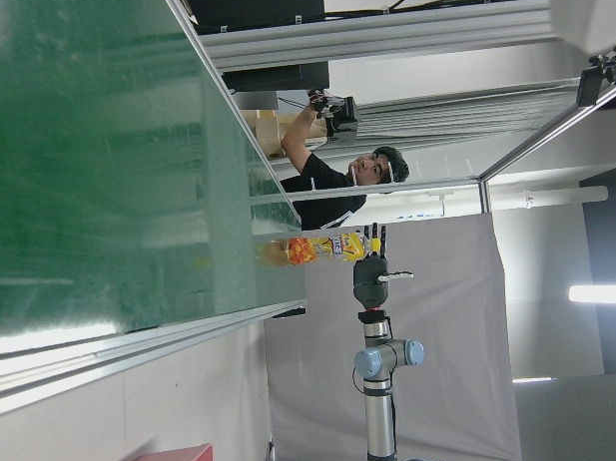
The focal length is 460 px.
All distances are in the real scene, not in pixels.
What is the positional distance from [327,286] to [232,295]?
130.2 centimetres

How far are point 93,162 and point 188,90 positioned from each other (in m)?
0.186

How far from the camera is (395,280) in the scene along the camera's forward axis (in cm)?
176.9

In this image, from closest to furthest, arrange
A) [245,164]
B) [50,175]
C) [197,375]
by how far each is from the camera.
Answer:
[50,175] → [245,164] → [197,375]

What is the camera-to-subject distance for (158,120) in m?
0.312

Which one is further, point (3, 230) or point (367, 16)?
point (367, 16)

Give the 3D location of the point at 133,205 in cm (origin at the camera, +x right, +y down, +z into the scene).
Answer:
(-9.9, -1.4, 26.2)

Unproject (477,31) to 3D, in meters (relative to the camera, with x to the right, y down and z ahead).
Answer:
(0.243, -0.285, 0.658)

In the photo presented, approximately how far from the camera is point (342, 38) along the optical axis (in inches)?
26.59

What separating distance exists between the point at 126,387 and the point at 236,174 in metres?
0.352

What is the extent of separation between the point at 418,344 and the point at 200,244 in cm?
108.9

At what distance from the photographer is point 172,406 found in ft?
2.686

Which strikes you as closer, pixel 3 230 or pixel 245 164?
pixel 3 230

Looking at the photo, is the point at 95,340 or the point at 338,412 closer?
the point at 95,340

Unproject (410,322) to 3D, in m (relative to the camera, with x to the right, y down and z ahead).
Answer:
(0.389, 0.350, 1.741)

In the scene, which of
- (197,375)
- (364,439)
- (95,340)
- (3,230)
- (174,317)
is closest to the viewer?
(3,230)

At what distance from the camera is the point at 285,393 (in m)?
1.749

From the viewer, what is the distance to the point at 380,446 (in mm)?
1247

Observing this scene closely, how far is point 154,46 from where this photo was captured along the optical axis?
31.3cm

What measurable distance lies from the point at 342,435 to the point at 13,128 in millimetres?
1753

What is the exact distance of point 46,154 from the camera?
0.606 feet

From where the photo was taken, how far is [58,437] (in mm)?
497

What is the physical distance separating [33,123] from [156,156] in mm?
125
